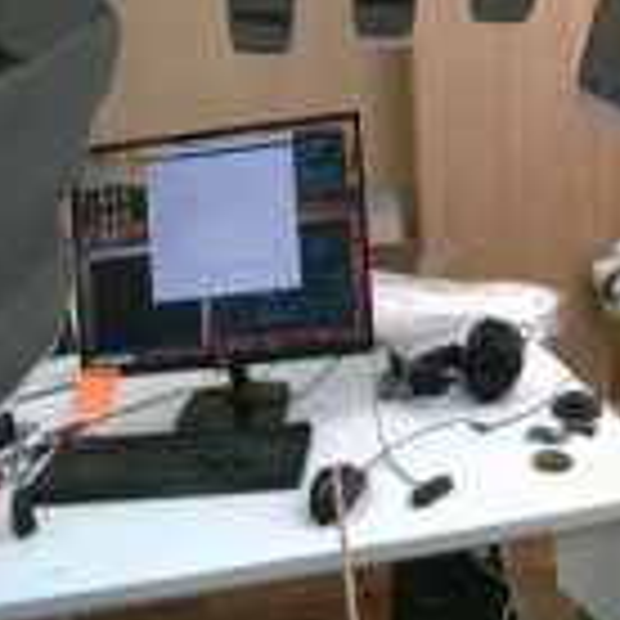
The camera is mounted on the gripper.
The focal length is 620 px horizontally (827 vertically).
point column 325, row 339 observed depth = 1096 millimeters
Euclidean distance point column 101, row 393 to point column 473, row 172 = 1869 millimeters
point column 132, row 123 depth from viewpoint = 2703 millimeters
